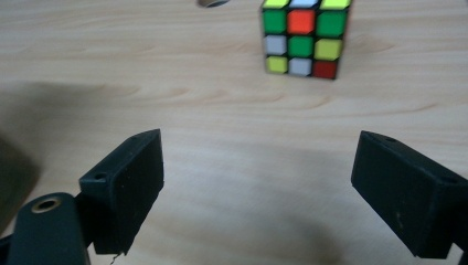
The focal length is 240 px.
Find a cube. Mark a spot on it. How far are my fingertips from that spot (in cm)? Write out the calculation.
Where the fingertips would meet: pixel (252, 146), depth ≈ 11.2 cm
Cube: pixel (302, 36), depth ≈ 16.8 cm
Ahead = object depth - fingertip depth = 16.8 - 11.2 = 5.6 cm
Right of the fingertips ≈ 4.0 cm
Down from the fingertips ≈ -7.4 cm
Total distance = √(ahead² + right² + down²) = √(5.6² + 4.0² + (-7.4)²) = 10.1 cm
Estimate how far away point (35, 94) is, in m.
0.256
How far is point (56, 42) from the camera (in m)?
0.321
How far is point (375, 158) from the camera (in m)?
0.083
